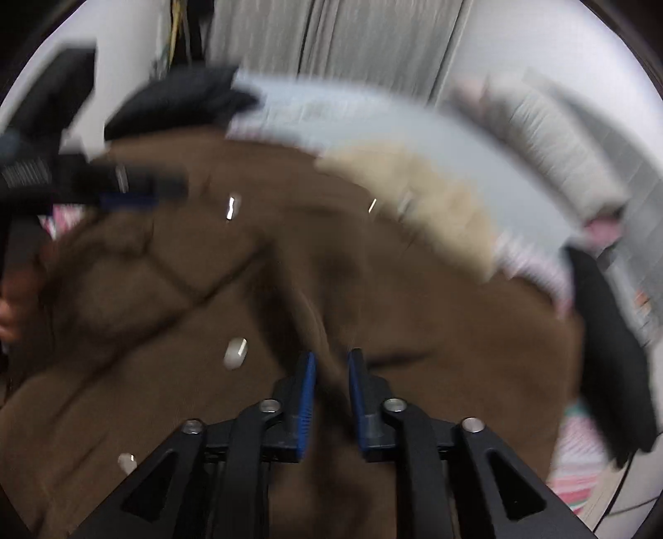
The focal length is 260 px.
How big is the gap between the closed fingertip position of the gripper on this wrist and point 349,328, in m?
0.057

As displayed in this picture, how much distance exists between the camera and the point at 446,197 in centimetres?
31.8

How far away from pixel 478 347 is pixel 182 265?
0.903ft

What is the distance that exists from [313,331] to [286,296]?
3.5 centimetres

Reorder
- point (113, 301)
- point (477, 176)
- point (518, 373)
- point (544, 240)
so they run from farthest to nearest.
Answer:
1. point (477, 176)
2. point (544, 240)
3. point (518, 373)
4. point (113, 301)

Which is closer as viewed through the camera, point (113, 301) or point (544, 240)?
point (113, 301)

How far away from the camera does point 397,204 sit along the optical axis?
0.289 m

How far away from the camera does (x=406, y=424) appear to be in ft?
0.223

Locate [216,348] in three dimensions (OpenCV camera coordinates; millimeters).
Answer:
(-82, 40, 166)

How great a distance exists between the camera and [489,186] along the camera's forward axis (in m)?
0.535

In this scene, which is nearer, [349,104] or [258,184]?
[258,184]

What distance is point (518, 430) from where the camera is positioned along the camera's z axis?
158 millimetres

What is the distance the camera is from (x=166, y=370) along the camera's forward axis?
5.77 inches

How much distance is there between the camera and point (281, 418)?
0.248 ft

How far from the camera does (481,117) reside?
0.976m

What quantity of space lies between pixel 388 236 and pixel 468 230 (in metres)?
0.115

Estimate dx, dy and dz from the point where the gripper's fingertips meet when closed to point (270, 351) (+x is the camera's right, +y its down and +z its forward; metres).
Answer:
(-0.043, 0.005, 0.042)

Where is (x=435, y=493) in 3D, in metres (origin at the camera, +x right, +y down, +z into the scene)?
(0.024, 0.047, 0.042)

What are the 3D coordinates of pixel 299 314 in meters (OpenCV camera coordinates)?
(-0.022, 0.016, 0.178)

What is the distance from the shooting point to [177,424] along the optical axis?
4.99 inches

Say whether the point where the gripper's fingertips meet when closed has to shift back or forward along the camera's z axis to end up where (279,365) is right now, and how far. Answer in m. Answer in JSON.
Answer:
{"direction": "forward", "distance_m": 0.037}

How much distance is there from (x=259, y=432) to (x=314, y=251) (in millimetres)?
167

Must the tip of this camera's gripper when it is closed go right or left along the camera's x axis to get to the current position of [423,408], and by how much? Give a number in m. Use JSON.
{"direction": "right", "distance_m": 0.067}

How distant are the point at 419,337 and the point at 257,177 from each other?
0.792ft

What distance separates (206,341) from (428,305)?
18.3cm

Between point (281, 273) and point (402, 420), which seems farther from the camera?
point (281, 273)

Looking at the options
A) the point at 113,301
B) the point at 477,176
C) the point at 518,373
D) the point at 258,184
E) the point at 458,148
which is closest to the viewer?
the point at 113,301
